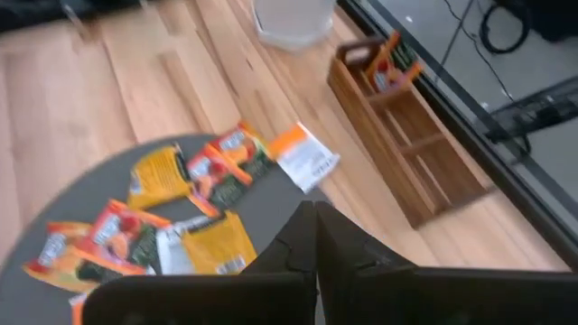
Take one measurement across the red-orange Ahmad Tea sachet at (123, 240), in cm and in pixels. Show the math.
Real size ≈ 6.3 cm
Edge pixels: (113, 269), (135, 210)
Size in pixels = sqrt((135 - 113)^2 + (269 - 210)^2) = 63 px
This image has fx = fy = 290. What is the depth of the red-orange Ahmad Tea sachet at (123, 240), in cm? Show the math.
Distance from the camera = focal length * real size / size in pixels = 290 * 6.3 / 63 = 29.0 cm
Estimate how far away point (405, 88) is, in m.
0.374
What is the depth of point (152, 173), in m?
0.338
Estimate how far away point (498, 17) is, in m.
1.781
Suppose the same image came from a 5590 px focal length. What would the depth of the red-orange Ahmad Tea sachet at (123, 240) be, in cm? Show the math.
Distance from the camera = focal length * real size / size in pixels = 5590 * 6.3 / 63 = 559.0 cm
